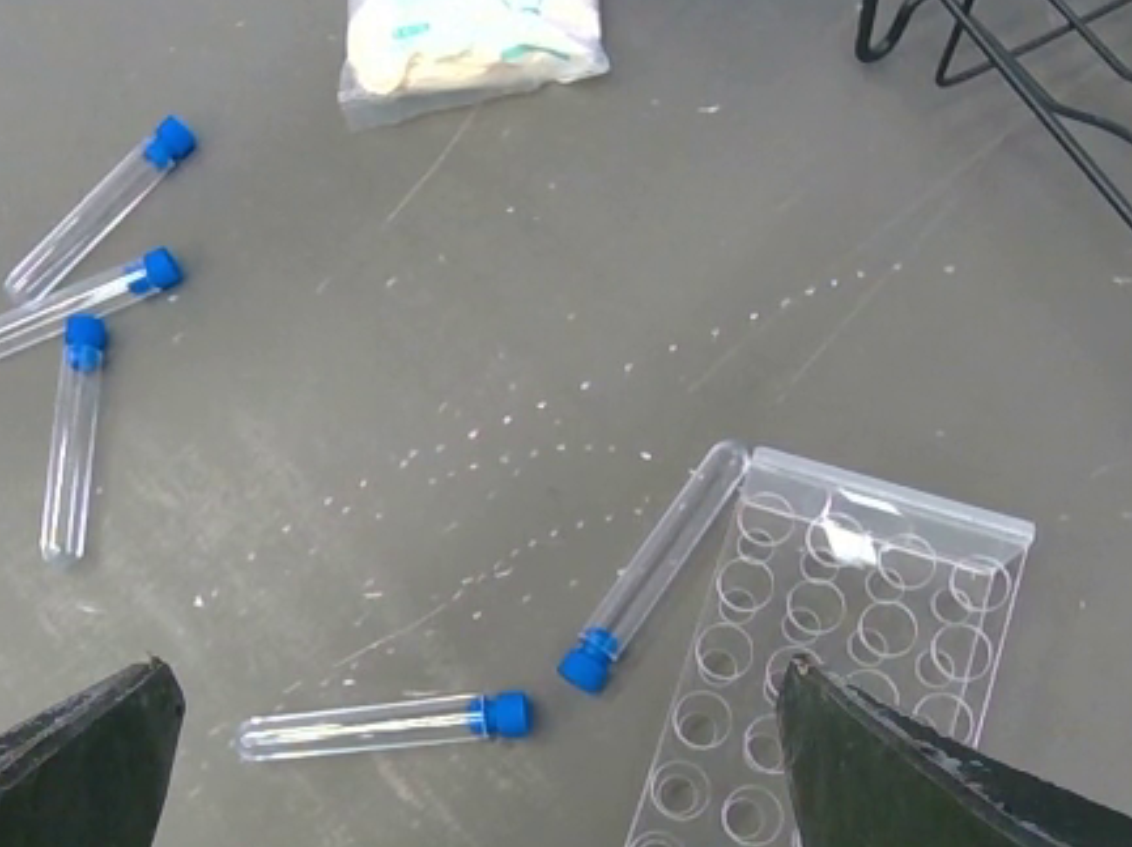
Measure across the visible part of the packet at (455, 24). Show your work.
Physical size ≈ 9.0 cm
Endpoints: (346, 24), (599, 24)
Size in pixels = 599 - 346 = 253 px
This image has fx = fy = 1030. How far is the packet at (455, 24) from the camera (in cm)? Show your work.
Distance = focal length · physical size / size in pixels = 1030 · 9.0 / 253 = 36.6 cm
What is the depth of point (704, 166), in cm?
34.6
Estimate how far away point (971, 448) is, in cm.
30.8
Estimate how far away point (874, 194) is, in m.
0.335
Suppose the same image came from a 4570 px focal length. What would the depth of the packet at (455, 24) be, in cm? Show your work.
Distance = focal length · physical size / size in pixels = 4570 · 9.0 / 253 = 162.6 cm
